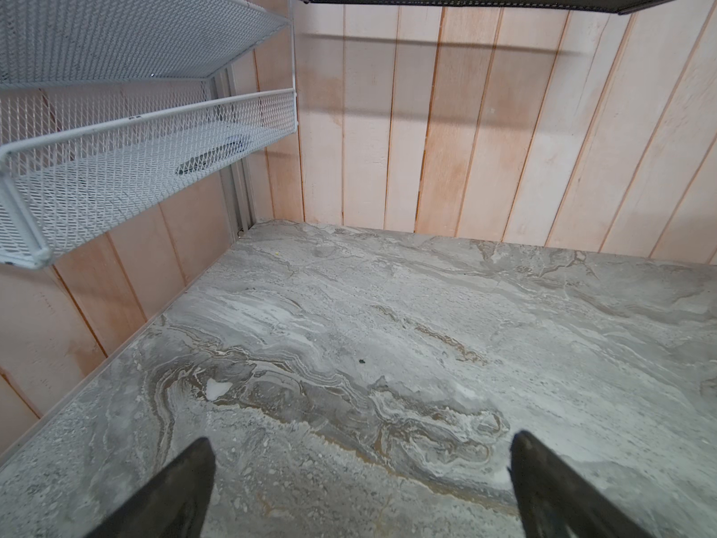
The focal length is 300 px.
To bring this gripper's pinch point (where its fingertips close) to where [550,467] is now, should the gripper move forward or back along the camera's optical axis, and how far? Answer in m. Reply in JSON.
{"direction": "back", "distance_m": 0.018}

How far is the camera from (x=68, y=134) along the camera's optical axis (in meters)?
0.133

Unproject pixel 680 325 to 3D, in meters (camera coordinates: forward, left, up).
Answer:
(0.311, -0.341, -0.056)

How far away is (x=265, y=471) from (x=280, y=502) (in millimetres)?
21

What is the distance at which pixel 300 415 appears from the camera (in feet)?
0.734

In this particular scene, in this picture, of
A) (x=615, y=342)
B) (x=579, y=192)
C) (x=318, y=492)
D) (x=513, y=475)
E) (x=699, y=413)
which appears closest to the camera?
(x=513, y=475)

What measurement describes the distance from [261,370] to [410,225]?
313 mm

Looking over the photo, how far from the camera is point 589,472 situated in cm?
19.4

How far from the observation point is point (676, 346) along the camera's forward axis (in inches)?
11.32

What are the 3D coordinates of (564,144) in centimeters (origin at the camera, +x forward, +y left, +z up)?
(39.6, -27.3, 15.4)

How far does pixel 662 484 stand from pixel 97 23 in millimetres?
453

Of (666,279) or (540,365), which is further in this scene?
(666,279)

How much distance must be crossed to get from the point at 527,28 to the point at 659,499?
431 millimetres

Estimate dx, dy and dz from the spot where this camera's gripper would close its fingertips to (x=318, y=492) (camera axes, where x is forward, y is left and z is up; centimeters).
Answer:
(8.9, 2.6, -7.7)

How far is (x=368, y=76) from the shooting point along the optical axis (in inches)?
15.75

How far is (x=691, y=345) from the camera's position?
0.288 metres

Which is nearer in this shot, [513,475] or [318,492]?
[513,475]

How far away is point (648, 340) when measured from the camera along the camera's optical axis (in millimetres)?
293

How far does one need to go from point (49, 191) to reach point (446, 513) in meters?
0.257

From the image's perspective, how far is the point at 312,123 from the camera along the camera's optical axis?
43.8 cm

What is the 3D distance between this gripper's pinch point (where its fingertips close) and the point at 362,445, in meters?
0.128

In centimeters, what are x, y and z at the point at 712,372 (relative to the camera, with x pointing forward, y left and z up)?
(26.2, -31.7, -8.7)

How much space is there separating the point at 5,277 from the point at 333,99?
1.218ft

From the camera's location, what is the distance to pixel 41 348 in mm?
241

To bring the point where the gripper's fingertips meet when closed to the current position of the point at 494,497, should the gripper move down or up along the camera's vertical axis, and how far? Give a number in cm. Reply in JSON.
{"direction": "down", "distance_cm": 8.0}

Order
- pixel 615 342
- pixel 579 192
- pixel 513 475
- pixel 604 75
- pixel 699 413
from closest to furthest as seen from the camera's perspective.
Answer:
pixel 513 475, pixel 699 413, pixel 615 342, pixel 604 75, pixel 579 192

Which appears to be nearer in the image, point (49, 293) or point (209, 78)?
point (49, 293)
